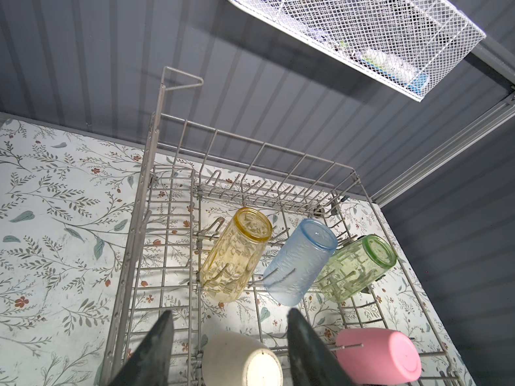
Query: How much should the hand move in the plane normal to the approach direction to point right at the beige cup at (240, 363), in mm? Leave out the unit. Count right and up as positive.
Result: 11, -179
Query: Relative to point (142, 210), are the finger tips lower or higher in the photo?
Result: Lower.
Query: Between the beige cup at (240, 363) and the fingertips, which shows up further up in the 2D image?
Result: The fingertips.
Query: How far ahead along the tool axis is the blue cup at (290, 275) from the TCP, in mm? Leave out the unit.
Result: 213
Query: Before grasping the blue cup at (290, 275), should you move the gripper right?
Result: Yes.
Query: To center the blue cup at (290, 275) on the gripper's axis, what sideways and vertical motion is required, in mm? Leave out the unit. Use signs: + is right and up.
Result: 102, -193
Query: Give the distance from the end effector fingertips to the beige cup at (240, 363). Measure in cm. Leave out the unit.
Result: 19.5
